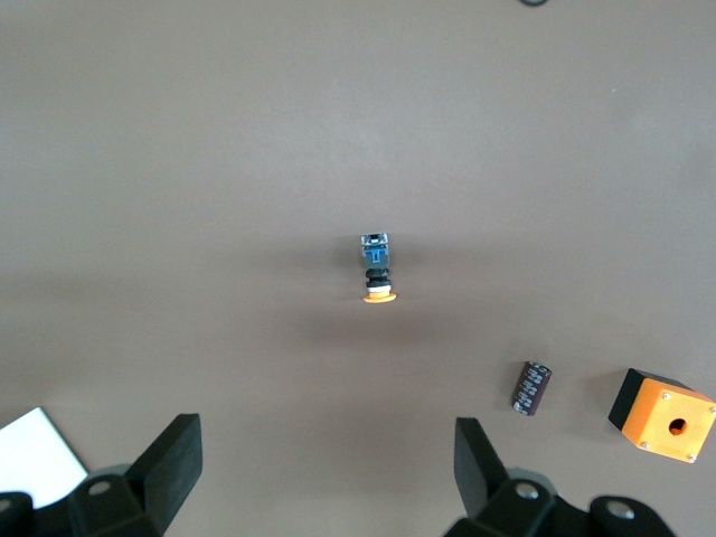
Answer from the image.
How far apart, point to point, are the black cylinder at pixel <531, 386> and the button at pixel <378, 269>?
approx. 241 millimeters
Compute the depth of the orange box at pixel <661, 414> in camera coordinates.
approx. 497 millimeters
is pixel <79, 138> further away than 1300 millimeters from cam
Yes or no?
no
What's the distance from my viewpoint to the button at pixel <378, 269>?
approx. 507 millimeters
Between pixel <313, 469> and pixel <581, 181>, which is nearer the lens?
pixel <581, 181>
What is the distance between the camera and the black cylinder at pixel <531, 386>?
approx. 533 millimeters
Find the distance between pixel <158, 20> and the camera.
approx. 486 millimeters
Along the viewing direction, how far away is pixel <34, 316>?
approx. 555 millimeters
